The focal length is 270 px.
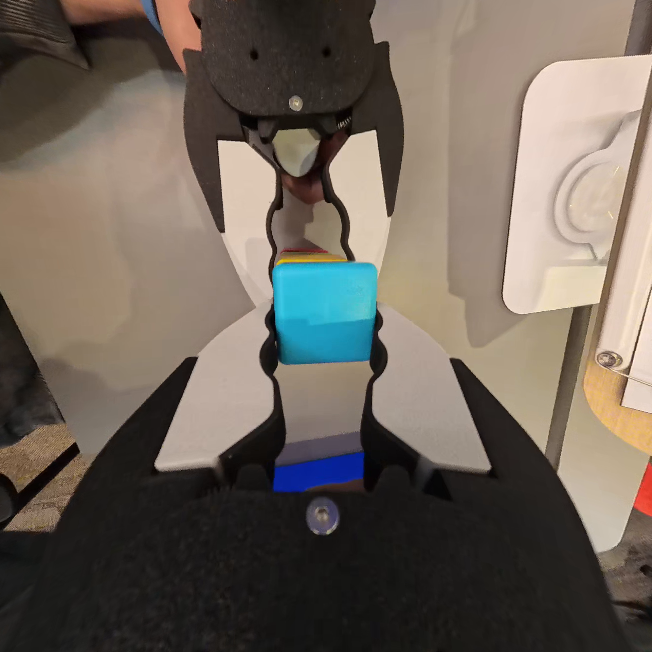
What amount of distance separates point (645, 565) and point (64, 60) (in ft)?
10.904

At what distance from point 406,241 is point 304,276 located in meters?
0.201

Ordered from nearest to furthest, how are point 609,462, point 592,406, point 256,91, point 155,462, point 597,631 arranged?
point 597,631, point 155,462, point 256,91, point 592,406, point 609,462

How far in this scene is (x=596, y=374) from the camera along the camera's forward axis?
0.679 ft

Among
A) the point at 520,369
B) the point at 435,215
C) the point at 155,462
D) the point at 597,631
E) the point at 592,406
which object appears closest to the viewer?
the point at 597,631

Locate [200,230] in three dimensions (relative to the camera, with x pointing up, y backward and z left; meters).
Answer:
(0.086, -0.248, 0.114)

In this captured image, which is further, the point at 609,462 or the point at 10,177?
the point at 609,462

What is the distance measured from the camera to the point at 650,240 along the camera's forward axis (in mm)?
154

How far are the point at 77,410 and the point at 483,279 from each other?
453 millimetres

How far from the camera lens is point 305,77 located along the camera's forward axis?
0.118 m

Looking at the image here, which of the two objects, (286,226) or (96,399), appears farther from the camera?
(96,399)

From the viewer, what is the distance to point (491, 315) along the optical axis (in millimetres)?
311

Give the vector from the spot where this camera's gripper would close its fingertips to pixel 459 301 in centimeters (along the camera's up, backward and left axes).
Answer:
(1.7, -15.7, -14.7)

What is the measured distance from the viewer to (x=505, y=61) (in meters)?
0.234

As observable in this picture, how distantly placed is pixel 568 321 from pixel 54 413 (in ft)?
2.341

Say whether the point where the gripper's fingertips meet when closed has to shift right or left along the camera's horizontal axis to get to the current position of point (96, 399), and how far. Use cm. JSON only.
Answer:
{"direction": "left", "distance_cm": 24.0}

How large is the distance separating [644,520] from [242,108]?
2779mm

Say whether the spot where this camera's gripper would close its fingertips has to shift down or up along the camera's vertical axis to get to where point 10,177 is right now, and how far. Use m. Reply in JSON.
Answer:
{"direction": "up", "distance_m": 0.109}

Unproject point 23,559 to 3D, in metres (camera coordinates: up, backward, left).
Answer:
(-0.188, -0.220, 0.243)

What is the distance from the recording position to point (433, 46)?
0.225 metres

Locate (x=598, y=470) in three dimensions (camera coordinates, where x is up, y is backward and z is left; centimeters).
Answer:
(-21.9, -41.4, -41.2)

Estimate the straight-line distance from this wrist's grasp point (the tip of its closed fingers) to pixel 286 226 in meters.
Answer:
0.145

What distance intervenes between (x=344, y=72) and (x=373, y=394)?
0.450ft

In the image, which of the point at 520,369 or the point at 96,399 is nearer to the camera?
the point at 96,399

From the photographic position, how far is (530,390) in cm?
35.1

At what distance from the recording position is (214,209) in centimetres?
13.4

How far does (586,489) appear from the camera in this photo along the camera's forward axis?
1.390 feet
